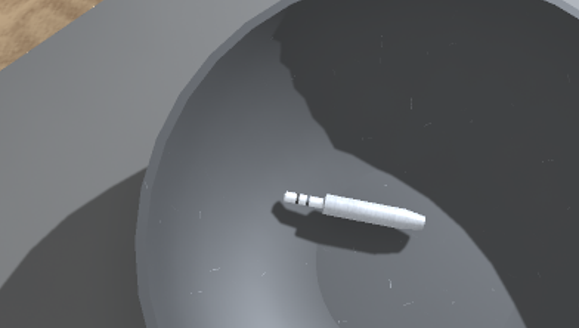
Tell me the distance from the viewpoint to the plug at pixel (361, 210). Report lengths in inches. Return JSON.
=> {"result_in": 11.5}
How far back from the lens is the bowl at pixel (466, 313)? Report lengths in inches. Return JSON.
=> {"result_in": 11.5}
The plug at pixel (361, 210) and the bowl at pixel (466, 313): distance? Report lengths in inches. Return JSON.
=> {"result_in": 2.0}
